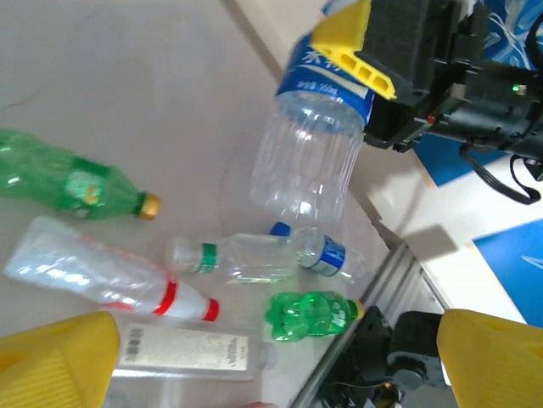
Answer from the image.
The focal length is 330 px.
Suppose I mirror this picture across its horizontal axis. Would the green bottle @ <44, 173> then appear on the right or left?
Left.

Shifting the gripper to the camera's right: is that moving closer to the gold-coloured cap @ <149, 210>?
No.

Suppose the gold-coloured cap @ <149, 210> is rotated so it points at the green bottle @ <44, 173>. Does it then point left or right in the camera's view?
Left.

